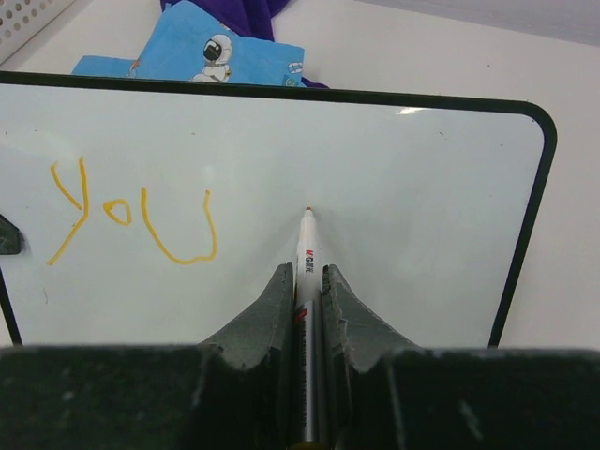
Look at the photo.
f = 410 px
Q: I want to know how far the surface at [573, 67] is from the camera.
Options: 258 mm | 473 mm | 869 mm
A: 473 mm
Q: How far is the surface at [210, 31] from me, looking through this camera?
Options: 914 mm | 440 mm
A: 440 mm
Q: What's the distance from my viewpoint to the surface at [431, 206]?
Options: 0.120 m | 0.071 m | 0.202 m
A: 0.202 m
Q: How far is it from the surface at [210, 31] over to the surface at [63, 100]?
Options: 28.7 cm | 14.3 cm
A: 28.7 cm
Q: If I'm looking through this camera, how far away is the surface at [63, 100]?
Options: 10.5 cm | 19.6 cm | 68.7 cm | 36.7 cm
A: 19.6 cm
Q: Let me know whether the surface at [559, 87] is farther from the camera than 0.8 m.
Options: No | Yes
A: No
